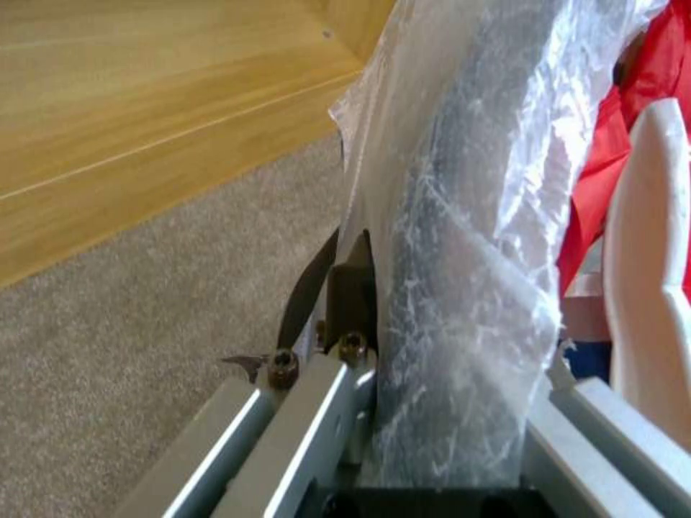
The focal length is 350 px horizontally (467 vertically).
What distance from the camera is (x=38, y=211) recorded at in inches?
12.38

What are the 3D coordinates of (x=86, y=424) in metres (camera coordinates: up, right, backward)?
(-0.110, -0.229, -0.311)

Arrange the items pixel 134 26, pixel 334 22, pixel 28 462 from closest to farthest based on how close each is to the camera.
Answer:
pixel 28 462, pixel 134 26, pixel 334 22

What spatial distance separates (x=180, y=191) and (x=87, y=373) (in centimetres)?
17.9

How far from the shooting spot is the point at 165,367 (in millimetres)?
355

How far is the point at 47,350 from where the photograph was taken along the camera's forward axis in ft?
1.064

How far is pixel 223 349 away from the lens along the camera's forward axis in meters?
0.386

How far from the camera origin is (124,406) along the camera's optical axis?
0.327 metres

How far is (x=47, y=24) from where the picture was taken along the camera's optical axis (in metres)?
0.367

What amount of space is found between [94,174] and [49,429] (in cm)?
17.5

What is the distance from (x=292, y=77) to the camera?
49.2 cm

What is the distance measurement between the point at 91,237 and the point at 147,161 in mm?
85

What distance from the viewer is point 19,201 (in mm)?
297

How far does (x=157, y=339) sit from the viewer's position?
363mm

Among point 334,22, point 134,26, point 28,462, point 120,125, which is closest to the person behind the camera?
point 28,462

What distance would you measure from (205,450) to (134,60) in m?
0.433

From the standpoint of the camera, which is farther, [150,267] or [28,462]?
[150,267]

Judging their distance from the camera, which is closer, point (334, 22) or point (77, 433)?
point (77, 433)

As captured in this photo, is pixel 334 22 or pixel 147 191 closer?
pixel 147 191

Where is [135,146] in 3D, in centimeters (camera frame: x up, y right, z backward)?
(8.7, -21.0, -35.5)

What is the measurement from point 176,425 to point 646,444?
0.358 meters

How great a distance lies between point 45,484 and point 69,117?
0.816 feet

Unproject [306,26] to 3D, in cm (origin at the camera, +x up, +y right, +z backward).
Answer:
(28.1, -5.8, -55.9)
